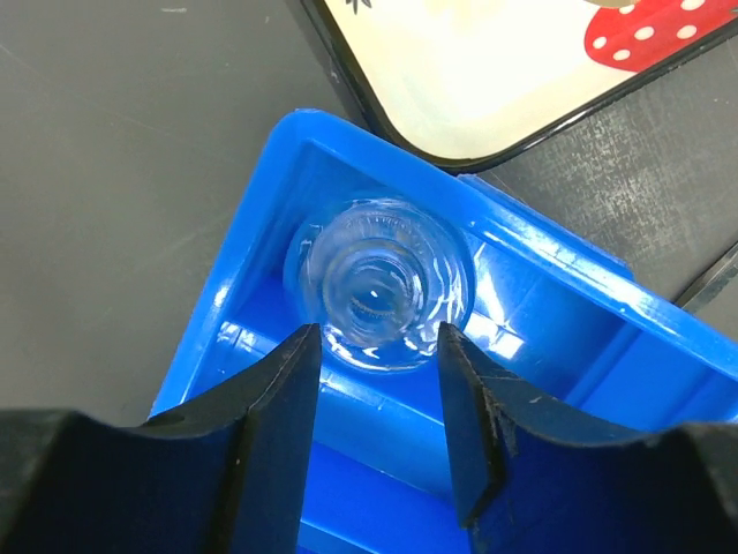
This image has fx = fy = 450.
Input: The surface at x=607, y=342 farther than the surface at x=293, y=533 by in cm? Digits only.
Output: 13.3
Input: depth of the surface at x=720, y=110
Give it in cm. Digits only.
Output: 20.7
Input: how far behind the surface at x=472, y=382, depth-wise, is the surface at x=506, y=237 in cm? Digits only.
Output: 5.2
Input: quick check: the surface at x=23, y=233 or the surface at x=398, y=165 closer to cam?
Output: surface at x=398, y=165
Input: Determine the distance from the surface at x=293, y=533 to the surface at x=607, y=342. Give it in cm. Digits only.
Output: 19.9
